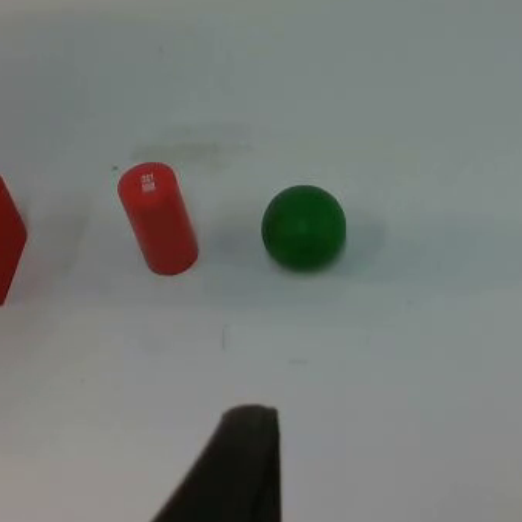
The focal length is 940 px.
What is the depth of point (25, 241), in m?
0.51
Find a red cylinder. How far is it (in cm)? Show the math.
Pixel: (152, 198)
Edge pixels: (134, 229), (184, 209)
Apparent span = √((184 - 134)² + (229 - 209)²) = 54 px
Physical span ≈ 2.6 cm
Depth = focal length · physical span / apparent span = 940 · 2.6 / 54 = 45.3 cm
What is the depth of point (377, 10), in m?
0.62
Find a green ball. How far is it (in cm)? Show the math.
Pixel: (301, 218)
Edge pixels: (303, 186), (303, 271)
Apparent span = 271 - 186 = 85 px
Physical span ≈ 4.3 cm
Depth = focal length · physical span / apparent span = 940 · 4.3 / 85 = 47.6 cm
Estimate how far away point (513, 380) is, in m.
0.44
